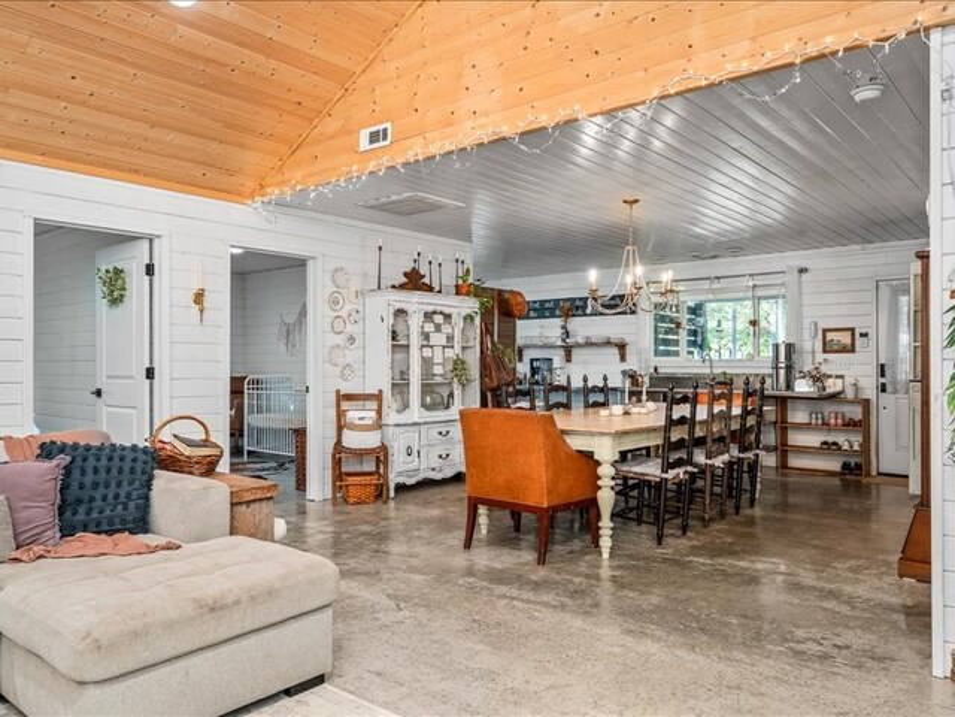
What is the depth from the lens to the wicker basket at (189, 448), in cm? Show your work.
Opposite edges: (150, 446), (222, 446)
Physical size across the line of sight ~ 34.0 cm
Size in the image = 222 - 150 = 72 px
Focal length ~ 740 px
Distance = focal length * physical size / size in the image = 740 * 34.0 / 72 = 349.4 cm
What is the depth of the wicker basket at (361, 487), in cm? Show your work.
Opposite edges: (339, 485), (383, 485)
Physical size across the line of sight ~ 36.1 cm
Size in the image = 383 - 339 = 44 px
Distance = focal length * physical size / size in the image = 740 * 36.1 / 44 = 607.1 cm
